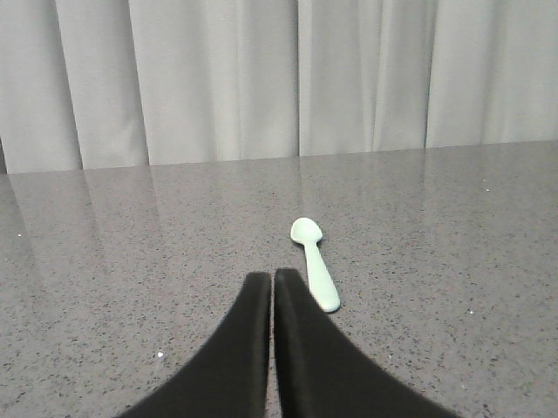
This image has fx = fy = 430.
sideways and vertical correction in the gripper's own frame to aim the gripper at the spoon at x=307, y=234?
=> Right 0.043 meters, then down 0.129 meters.
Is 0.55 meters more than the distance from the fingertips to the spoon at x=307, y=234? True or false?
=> True.
